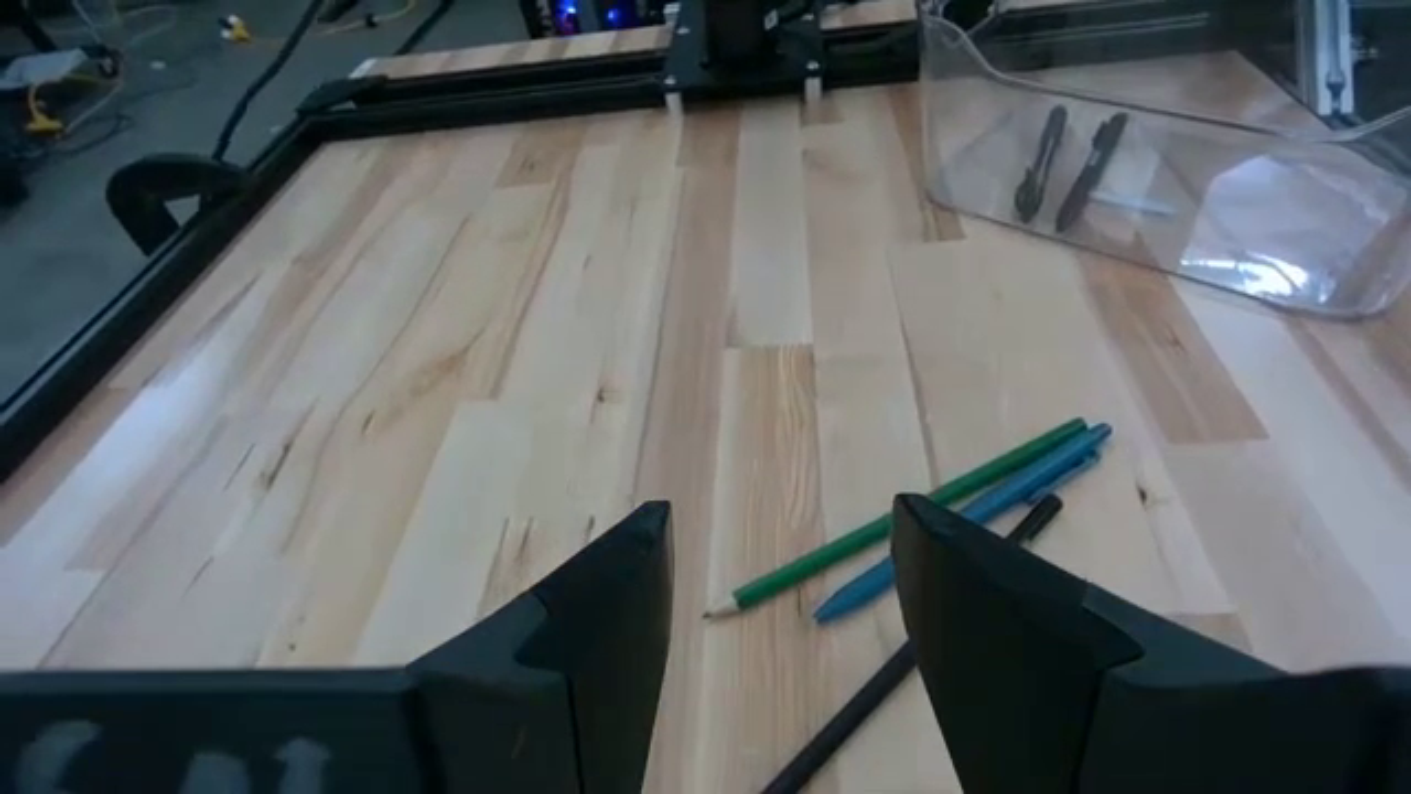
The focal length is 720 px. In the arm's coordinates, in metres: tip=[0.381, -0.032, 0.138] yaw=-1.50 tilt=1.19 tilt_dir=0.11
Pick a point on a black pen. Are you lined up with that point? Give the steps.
Black pen: at (849, 717)
Spot straight below the gripper: below the image
Error right in the image: about 0.017 m
Error up in the image: about 0.033 m
Image right, in the arm's axes = (cos(yaw), sin(yaw)) = (cos(-1.50), sin(-1.50)) = (0.071, -0.997)
Image up, in the arm's axes = (-sin(yaw), cos(yaw)) = (0.997, 0.071)
Move = error right * image right + error up * image up = 0.017 * (0.071, -0.997) + 0.033 * (0.997, 0.071) = (0.034, -0.015) m
Goal = tip + move = (0.381, -0.032) + (0.034, -0.015) = (0.415, -0.047) m
Length of the move = sqrt(0.034^2 + (-0.015)^2) = 0.037 m
Lined up (within 0.02 m)? 0.037 >= 0.02, so no
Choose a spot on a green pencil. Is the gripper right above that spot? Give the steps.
Green pencil: at (993, 470)
Spot straight below the gripper: below the image
Error right in the image: about 0.087 m
Error up in the image: about 0.125 m
Image right, in the arm's axes = (cos(yaw), sin(yaw)) = (cos(-1.50), sin(-1.50)) = (0.071, -0.997)
Image up, in the arm's axes = (-sin(yaw), cos(yaw)) = (0.997, 0.071)
Move = error right * image right + error up * image up = 0.087 * (0.071, -0.997) + 0.125 * (0.997, 0.071) = (0.131, -0.078) m
Goal = tip + move = (0.381, -0.032) + (0.131, -0.078) = (0.512, -0.110) m
Length of the move = sqrt(0.131^2 + (-0.078)^2) = 0.152 m
Lined up (within 0.02 m)? 0.152 >= 0.02, so no
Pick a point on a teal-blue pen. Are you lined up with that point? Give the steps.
Teal-blue pen: at (1059, 464)
Spot straight below the gripper: below the image
Error right in the image: about 0.112 m
Error up in the image: about 0.124 m
Image right, in the arm's axes = (cos(yaw), sin(yaw)) = (cos(-1.50), sin(-1.50)) = (0.071, -0.997)
Image up, in the arm's axes = (-sin(yaw), cos(yaw)) = (0.997, 0.071)
Move = error right * image right + error up * image up = 0.112 * (0.071, -0.997) + 0.124 * (0.997, 0.071) = (0.132, -0.103) m
Goal = tip + move = (0.381, -0.032) + (0.132, -0.103) = (0.513, -0.135) m
Length of the move = sqrt(0.132^2 + (-0.103)^2) = 0.167 m
Lined up (within 0.02 m)? 0.167 >= 0.02, so no
